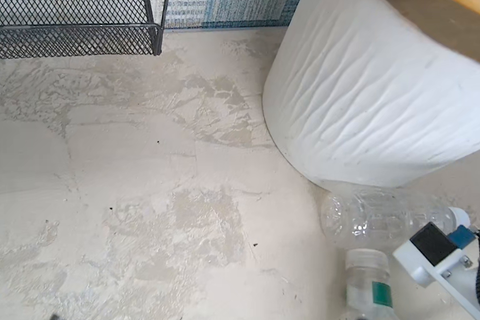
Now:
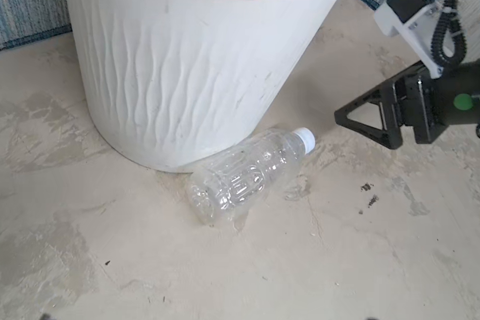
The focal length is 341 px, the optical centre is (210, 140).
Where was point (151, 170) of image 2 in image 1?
[304, 178]
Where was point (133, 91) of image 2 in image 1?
[338, 112]
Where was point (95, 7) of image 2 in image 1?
[348, 38]
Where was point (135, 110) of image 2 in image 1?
[327, 127]
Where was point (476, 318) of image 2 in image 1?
out of view
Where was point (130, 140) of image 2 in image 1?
[301, 147]
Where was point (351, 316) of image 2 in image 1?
out of view
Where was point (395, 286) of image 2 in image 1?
out of view
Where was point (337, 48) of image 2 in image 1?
out of view
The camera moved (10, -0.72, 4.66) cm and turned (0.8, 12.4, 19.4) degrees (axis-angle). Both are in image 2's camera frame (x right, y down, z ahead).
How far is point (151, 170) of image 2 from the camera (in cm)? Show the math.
Match in image 1: (304, 178)
Lens distortion: small
Corrected for the turn = (304, 178) rotated by (-0.8, -12.4, -19.4) degrees = (237, 161)
Shift in x = 237 - 151 = 86 px
Pixels from centre = 237 - 210 = 27 px
Depth = (focal length * move right - pixels from centre * move ahead) / shift = (341 * 10 - 27 * 4.66) / 86 = (3410 - 125.82) / 86 = 3284.18 / 86 = 38.2 cm
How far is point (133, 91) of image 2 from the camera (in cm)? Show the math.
Match in image 1: (338, 112)
Lens distortion: small
Corrected for the turn = (338, 112) rotated by (-0.8, -12.4, -19.4) degrees = (246, 91)
Shift in x = 246 - 133 = 113 px
Pixels from centre = 246 - 210 = 36 px
Depth = (focal length * move right - pixels from centre * move ahead) / shift = (341 * 10 - 36 * 4.66) / 113 = (3410 - 167.76) / 113 = 3242.24 / 113 = 28.7 cm
